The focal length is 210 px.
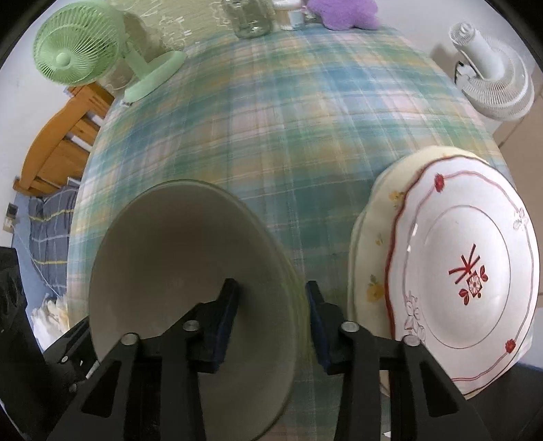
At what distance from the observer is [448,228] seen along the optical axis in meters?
0.12

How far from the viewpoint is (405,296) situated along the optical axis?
98mm

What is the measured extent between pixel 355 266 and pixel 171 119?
0.30 m

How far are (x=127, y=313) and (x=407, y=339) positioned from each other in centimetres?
15.2

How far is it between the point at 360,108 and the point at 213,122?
0.17 meters

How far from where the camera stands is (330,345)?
66 millimetres

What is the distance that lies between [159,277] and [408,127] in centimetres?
26.5

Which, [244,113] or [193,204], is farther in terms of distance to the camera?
[244,113]

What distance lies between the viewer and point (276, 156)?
19.8cm

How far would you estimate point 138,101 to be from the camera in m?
0.32

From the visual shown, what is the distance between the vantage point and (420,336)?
0.296 ft

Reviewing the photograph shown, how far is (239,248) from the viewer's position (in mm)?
101

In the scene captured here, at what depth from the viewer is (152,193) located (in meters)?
0.09

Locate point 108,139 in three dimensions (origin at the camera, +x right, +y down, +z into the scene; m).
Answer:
(-0.323, -0.169, 0.307)

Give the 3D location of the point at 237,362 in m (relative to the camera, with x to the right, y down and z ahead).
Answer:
(-0.019, 0.079, 0.098)

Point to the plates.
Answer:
(464, 272)

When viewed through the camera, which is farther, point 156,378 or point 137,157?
point 137,157

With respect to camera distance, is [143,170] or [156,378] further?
[143,170]
